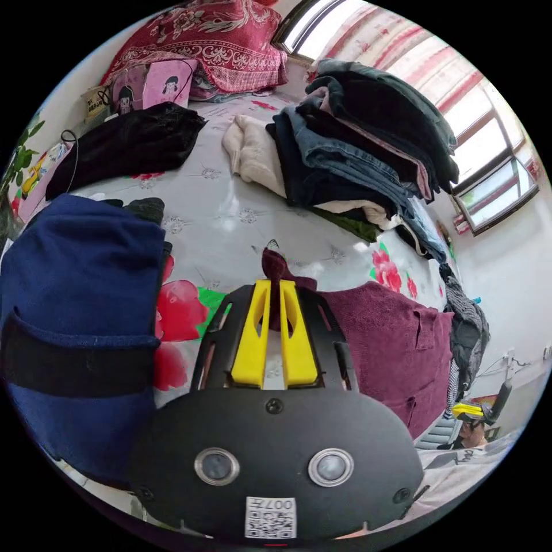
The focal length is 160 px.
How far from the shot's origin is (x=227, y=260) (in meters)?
0.225

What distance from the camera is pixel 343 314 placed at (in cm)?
27.2

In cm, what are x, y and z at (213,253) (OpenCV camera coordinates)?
(-9.2, -3.9, 21.9)

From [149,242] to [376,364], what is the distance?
16.55 inches

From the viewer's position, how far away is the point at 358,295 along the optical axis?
0.994 ft

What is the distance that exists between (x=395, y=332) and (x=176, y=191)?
0.540m

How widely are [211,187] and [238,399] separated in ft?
1.033

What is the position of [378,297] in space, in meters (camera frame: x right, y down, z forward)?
(0.225, 0.038, 0.321)

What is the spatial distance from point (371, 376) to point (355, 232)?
33.1cm

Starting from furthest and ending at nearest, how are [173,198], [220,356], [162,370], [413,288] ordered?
[413,288] > [173,198] > [162,370] > [220,356]

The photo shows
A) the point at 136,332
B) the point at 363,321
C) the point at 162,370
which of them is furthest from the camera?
the point at 363,321

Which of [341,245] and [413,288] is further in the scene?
[413,288]

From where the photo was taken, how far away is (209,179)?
0.257 meters

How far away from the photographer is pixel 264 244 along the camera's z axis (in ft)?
0.846

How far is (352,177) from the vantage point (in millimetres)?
246

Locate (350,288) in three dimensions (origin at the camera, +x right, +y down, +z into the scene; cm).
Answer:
(14.8, 1.6, 30.8)

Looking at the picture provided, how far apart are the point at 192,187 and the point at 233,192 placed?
0.251 ft

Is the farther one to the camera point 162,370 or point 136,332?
point 162,370

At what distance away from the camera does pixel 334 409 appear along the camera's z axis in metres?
0.044

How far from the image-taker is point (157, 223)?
17.3 cm

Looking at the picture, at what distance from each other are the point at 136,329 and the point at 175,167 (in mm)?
299

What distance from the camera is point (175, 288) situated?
0.602ft

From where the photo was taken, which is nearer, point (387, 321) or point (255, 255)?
point (255, 255)
